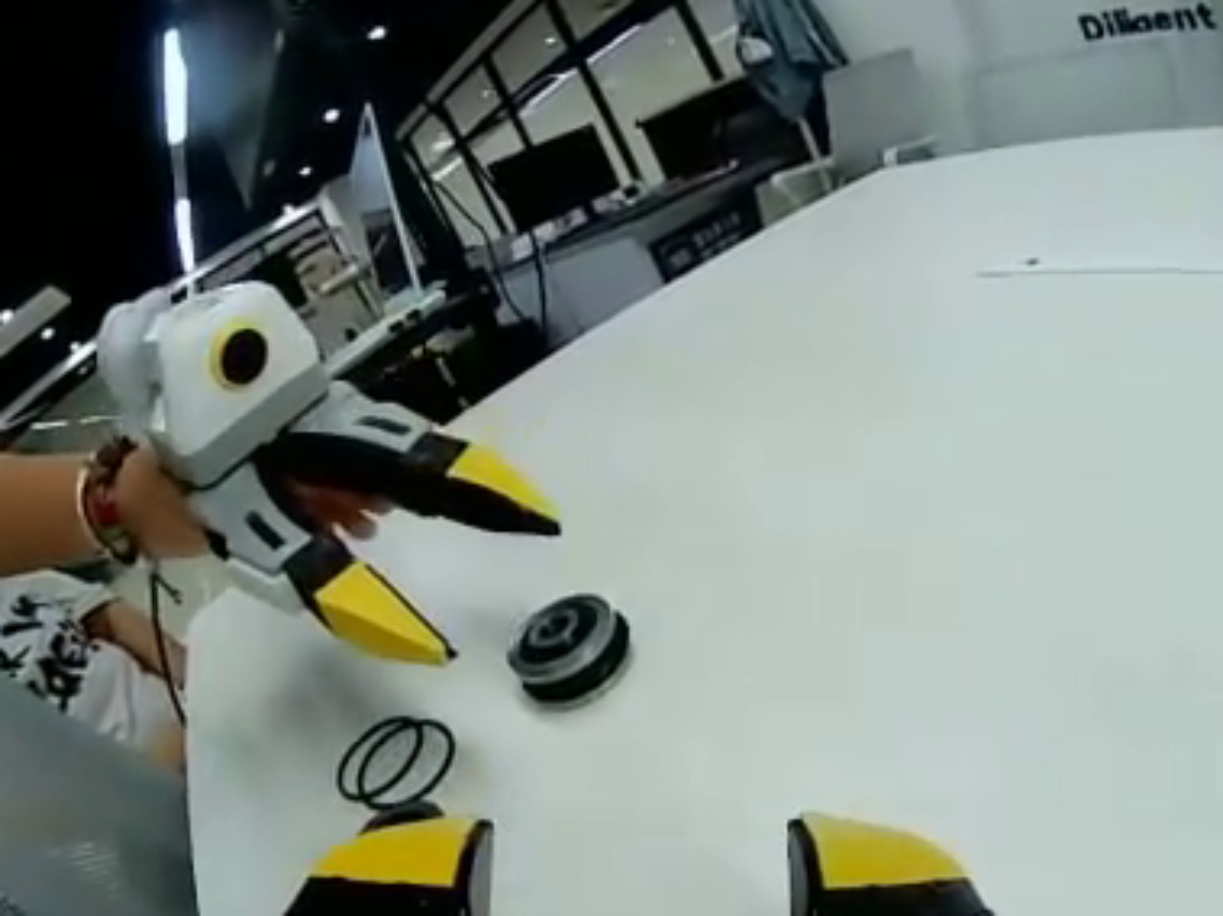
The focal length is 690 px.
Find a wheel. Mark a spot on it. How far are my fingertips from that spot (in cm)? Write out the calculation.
Where the fingertips would meet: pixel (639, 814), depth ≈ 12.5 cm
Wheel: pixel (566, 646), depth ≈ 23.0 cm
Forward = object depth - fingertip depth = 23.0 - 12.5 = 10.5 cm
Right of the fingertips ≈ -2.2 cm
Down from the fingertips ≈ -1.3 cm
Total distance = √(forward² + right² + down²) = √(10.5² + (-2.2)² + (-1.3)²) = 10.8 cm
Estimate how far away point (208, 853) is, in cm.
23.5
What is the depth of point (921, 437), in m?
0.278
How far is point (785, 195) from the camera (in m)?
2.138
